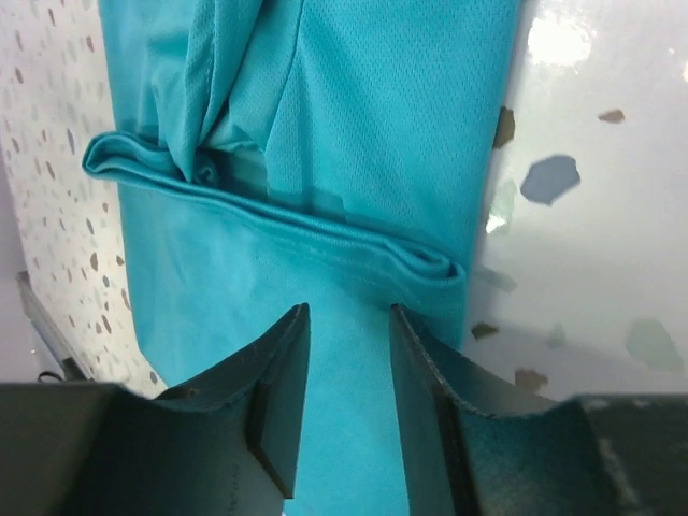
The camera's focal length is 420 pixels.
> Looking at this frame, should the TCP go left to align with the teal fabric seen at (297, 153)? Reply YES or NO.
YES
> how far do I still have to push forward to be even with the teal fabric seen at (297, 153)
around 5.4 centimeters
